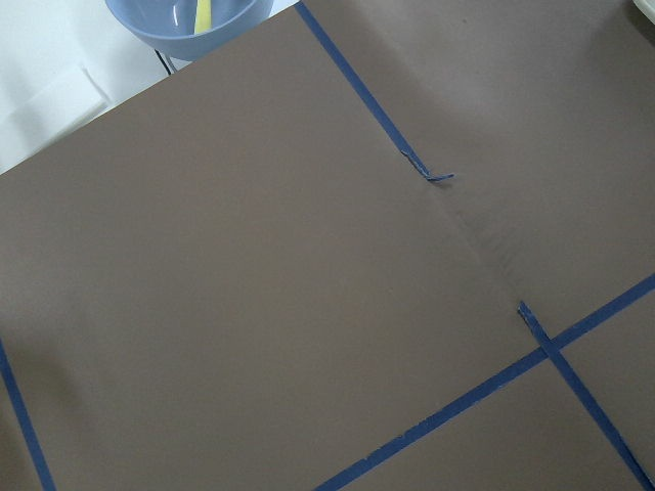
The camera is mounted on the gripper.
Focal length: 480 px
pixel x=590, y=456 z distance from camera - 34.7 centimetres
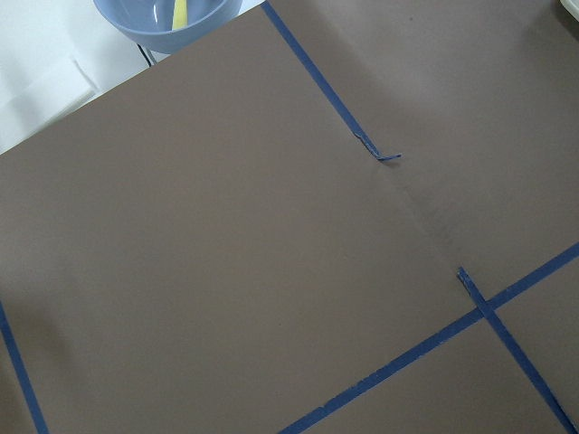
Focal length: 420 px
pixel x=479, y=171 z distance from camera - 39.9 centimetres
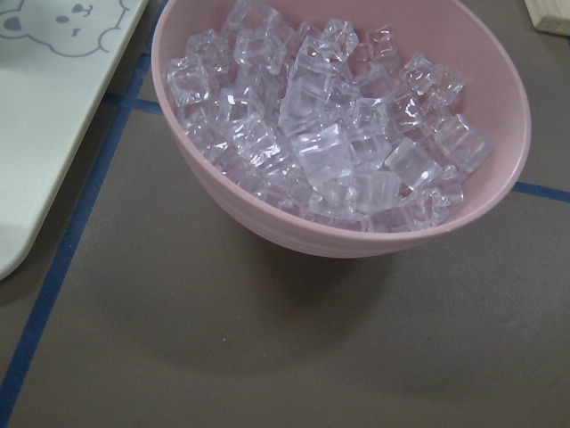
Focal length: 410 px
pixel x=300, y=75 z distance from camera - 25.6 centimetres
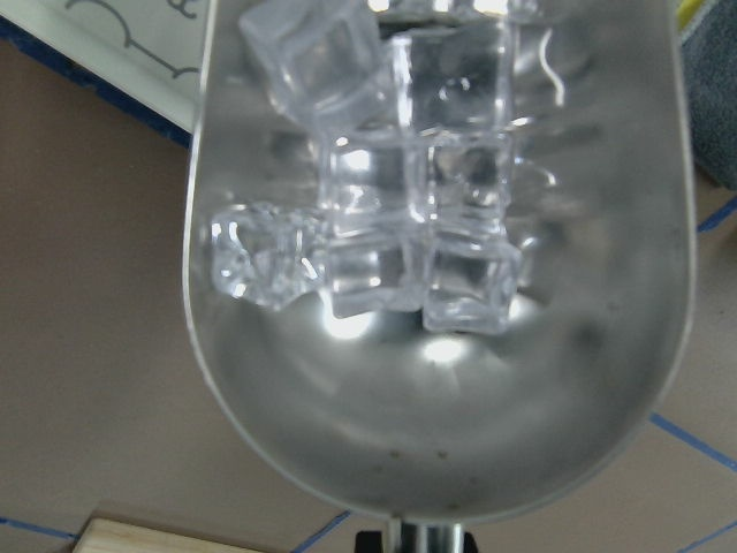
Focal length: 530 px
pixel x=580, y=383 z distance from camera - 16.8 centimetres
